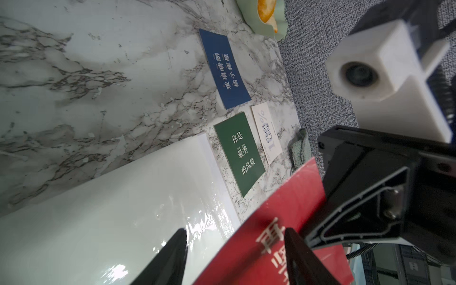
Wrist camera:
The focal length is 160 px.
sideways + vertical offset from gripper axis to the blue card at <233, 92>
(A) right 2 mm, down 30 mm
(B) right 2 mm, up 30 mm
B
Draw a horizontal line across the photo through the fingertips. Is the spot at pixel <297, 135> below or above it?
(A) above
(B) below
A
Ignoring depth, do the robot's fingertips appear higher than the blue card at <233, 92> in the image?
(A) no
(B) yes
A
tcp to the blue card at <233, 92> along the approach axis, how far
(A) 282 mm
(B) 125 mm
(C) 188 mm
A
